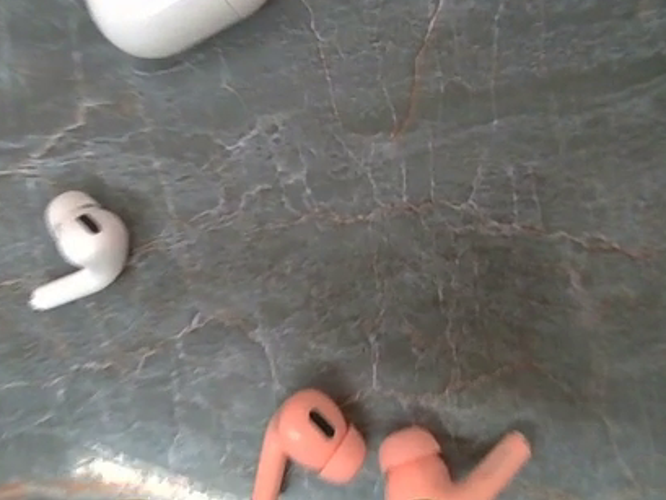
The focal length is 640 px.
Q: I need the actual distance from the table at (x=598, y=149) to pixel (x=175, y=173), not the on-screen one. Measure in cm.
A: Roughly 9.1 centimetres in a straight line.
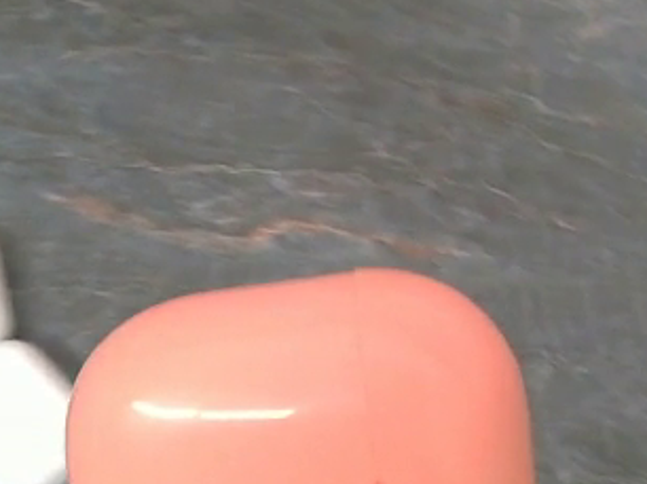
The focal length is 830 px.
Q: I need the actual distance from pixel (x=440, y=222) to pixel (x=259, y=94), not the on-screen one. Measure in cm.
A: Roughly 10.9 centimetres in a straight line.
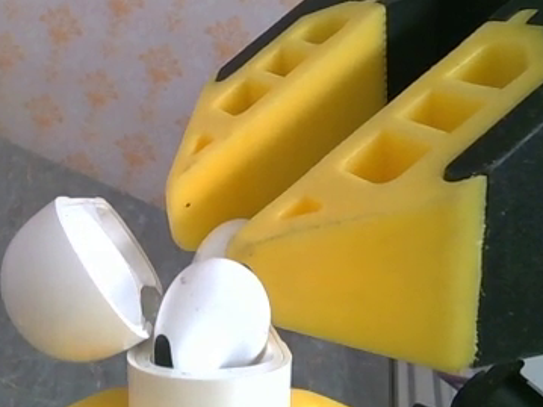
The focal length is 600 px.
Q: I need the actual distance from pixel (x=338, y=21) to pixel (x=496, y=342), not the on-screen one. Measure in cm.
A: Roughly 7.3 centimetres in a straight line.
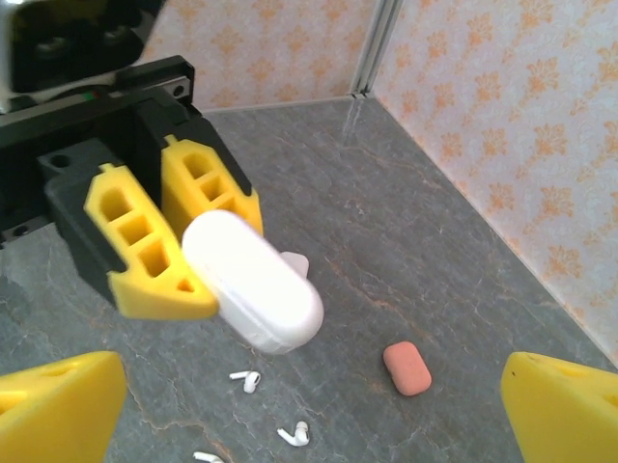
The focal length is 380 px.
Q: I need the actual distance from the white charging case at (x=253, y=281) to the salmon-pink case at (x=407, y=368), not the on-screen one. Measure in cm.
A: Roughly 36.3 centimetres in a straight line.
